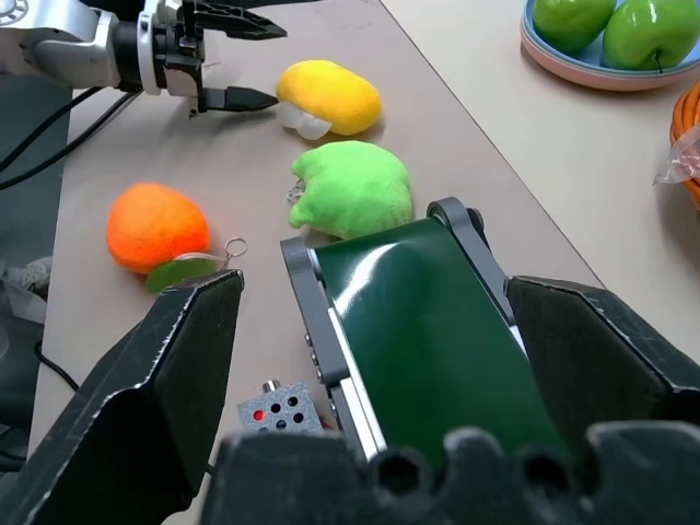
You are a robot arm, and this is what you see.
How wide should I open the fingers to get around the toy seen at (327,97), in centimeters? 6.3 centimeters
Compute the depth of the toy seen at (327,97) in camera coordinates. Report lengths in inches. 14.8 inches
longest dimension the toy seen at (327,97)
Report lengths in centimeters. 9.4 centimeters
